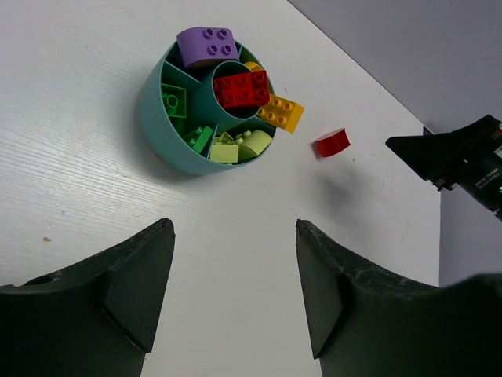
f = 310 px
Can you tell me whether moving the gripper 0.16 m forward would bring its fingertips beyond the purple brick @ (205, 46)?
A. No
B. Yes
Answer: A. No
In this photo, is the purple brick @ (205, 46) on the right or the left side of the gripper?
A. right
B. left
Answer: B. left
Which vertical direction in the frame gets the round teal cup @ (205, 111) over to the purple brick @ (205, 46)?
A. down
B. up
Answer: B. up
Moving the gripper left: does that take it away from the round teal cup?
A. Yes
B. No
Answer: B. No
